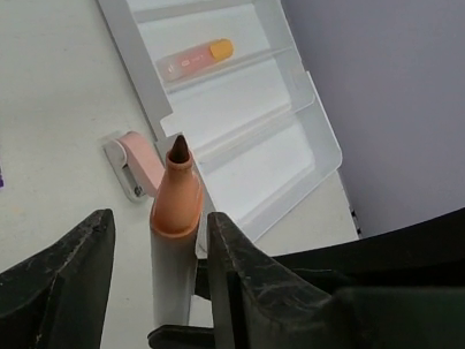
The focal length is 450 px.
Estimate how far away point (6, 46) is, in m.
0.376
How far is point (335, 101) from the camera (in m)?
0.729
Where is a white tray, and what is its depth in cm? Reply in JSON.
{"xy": [251, 119], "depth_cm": 56.9}
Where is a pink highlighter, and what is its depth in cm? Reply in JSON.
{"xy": [188, 62], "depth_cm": 49.4}
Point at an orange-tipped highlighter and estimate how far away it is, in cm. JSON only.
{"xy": [177, 203], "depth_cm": 12.3}
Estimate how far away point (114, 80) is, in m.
0.444
